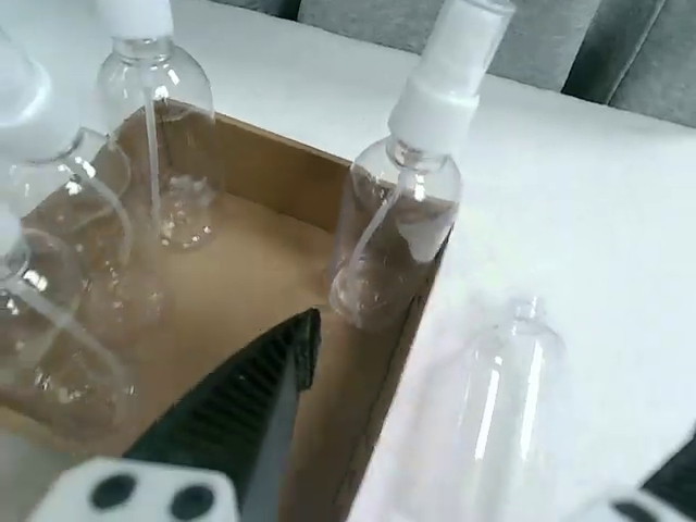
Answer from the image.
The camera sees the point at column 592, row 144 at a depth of 0.359 m.
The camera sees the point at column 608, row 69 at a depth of 0.379 m.
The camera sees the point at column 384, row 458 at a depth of 0.212 m.
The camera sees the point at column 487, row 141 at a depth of 0.346 m.
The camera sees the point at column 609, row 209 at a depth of 0.323 m.
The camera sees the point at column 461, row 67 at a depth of 0.136 m.
